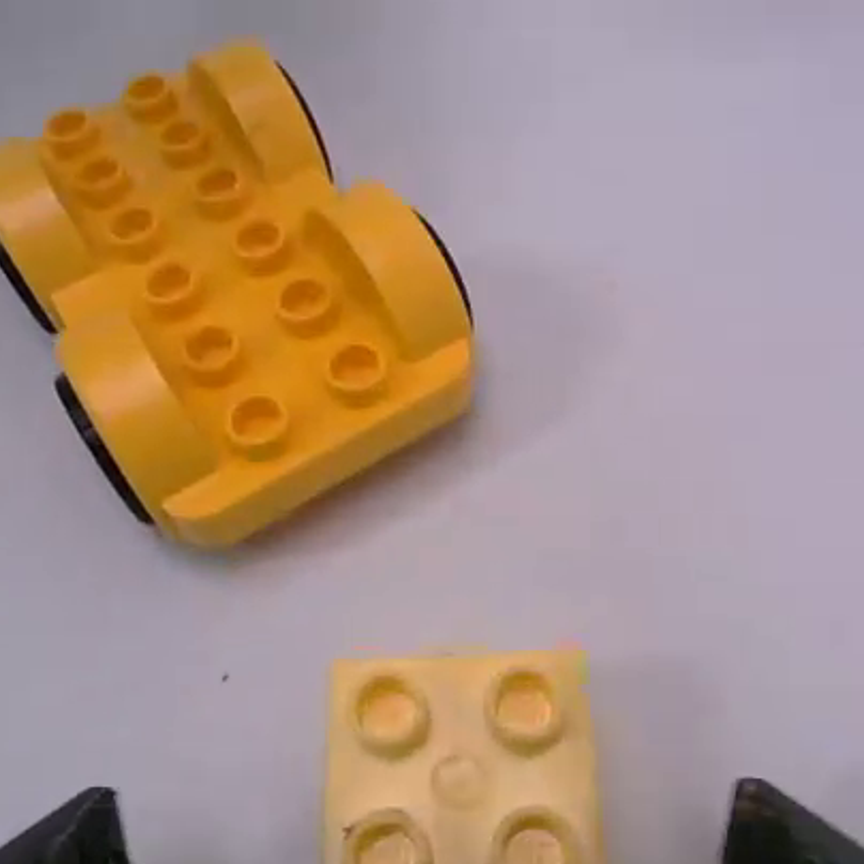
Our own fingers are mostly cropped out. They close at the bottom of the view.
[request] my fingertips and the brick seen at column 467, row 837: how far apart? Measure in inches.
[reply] 0.2
